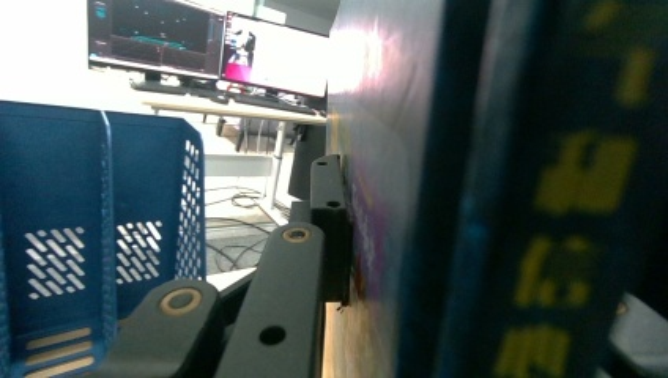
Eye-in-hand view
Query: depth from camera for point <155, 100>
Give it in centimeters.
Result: around 141.5 centimeters
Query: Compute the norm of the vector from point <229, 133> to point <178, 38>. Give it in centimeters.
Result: around 213.6 centimeters
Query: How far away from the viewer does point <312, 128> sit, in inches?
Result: around 83.9 inches
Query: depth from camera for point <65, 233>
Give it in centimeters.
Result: around 37.7 centimeters
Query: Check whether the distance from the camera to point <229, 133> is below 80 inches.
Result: no
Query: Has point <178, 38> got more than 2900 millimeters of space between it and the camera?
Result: no
